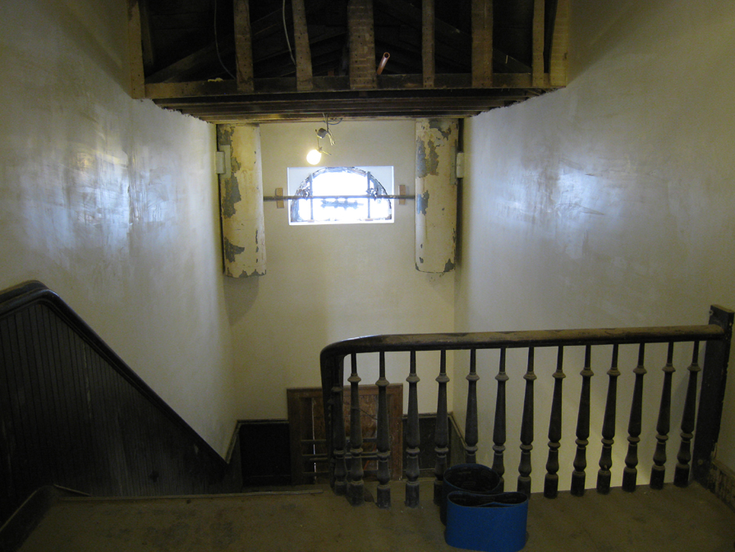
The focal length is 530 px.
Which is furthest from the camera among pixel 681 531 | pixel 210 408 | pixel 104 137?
pixel 210 408

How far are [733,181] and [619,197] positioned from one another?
66 centimetres

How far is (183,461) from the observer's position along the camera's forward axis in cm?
326

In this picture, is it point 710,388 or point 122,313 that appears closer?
point 710,388

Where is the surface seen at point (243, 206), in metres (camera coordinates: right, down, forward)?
(-1.12, -0.63, 4.78)

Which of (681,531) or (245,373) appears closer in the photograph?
(681,531)

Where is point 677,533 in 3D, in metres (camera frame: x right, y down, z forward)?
(1.00, 0.83, 1.70)

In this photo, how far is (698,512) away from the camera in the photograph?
1.80m

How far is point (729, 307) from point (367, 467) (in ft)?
14.3

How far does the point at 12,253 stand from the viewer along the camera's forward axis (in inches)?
70.4

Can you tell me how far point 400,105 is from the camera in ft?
11.6

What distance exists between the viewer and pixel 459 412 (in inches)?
215

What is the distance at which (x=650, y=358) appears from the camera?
221 centimetres

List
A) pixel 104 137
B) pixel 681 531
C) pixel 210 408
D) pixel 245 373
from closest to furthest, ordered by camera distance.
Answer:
pixel 681 531, pixel 104 137, pixel 210 408, pixel 245 373

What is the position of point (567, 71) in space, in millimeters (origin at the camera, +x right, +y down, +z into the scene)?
(1087, -1111, 2874)

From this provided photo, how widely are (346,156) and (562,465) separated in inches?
134

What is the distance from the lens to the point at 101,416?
2.29 meters

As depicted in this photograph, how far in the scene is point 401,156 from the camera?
5.25 m

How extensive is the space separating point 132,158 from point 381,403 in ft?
6.49

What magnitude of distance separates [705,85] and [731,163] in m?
0.31

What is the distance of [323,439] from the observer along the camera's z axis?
18.5ft

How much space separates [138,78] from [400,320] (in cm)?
346
